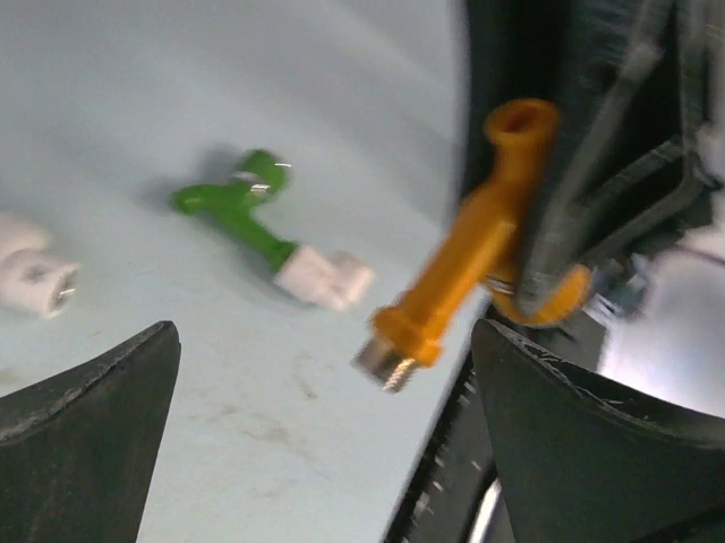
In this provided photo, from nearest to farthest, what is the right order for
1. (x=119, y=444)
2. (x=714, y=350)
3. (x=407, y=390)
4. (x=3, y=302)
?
(x=119, y=444) → (x=3, y=302) → (x=407, y=390) → (x=714, y=350)

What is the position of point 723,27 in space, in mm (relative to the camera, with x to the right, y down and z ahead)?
(110, -75, 155)

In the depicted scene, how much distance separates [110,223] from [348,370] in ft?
0.674

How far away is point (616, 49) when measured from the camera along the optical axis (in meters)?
0.141

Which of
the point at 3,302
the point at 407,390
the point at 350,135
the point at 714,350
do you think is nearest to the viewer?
the point at 3,302

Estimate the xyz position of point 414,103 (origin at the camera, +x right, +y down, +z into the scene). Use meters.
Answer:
(0.051, -0.171, 0.497)

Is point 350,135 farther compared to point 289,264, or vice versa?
point 350,135

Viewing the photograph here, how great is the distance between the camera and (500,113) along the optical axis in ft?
0.572

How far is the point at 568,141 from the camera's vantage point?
0.509 feet

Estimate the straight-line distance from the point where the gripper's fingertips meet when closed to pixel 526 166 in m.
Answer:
0.086

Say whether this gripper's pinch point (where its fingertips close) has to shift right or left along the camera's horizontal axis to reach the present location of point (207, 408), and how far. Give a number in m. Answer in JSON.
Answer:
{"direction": "left", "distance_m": 0.094}

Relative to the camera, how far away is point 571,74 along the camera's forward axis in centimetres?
15.1

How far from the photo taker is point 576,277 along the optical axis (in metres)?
0.192

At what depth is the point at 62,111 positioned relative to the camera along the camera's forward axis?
1.149 ft

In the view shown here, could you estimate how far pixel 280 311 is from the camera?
367mm

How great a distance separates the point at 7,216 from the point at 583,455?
0.340 metres

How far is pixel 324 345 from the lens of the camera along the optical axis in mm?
373

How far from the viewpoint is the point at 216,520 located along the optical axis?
304mm

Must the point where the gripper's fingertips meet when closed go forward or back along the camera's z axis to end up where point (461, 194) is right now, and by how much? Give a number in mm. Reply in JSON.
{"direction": "forward", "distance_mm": 38}

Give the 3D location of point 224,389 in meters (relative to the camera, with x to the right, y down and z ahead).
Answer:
(-0.096, 0.082, 0.332)

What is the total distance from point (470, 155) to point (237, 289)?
0.748ft

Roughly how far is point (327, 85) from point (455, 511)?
0.384m

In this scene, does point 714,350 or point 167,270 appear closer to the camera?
point 167,270

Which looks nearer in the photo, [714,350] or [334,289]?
[334,289]

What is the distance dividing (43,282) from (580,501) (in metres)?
0.304

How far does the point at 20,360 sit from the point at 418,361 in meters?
0.263

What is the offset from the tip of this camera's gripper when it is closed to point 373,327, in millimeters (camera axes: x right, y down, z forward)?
(15, 1, 19)
